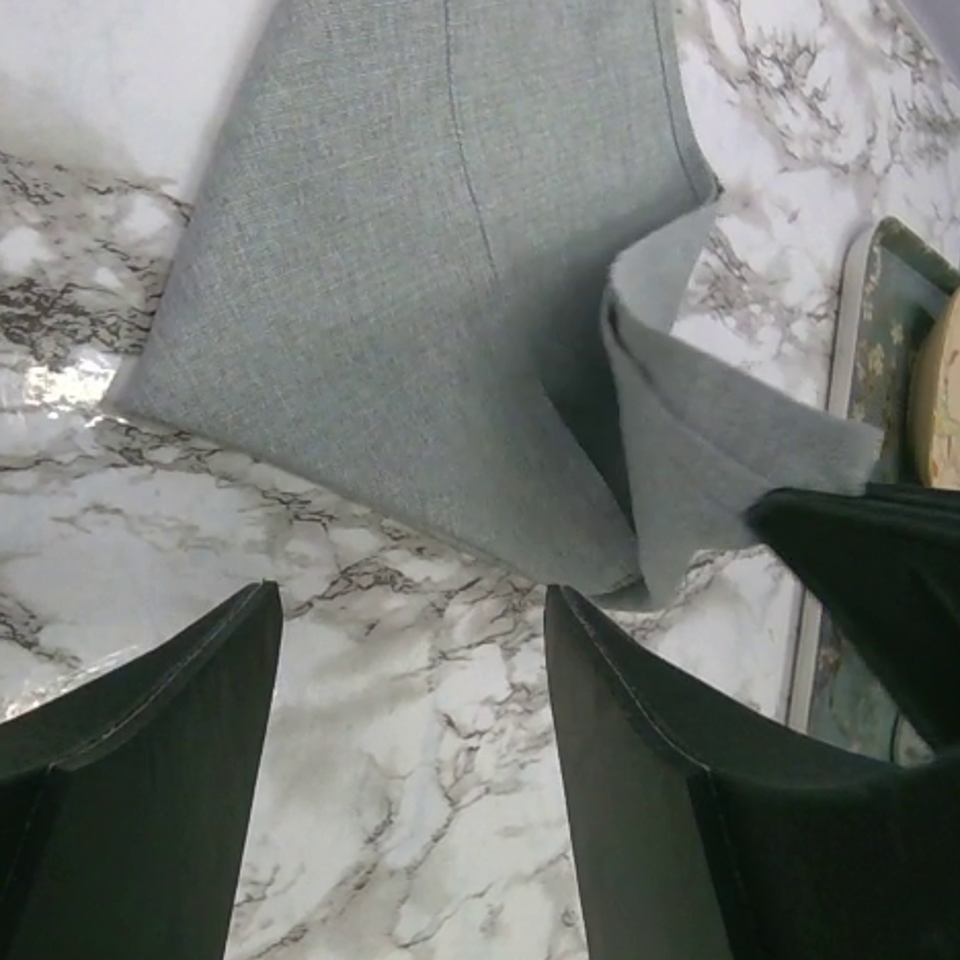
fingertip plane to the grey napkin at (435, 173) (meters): 0.207
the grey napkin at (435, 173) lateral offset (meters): 0.003 right
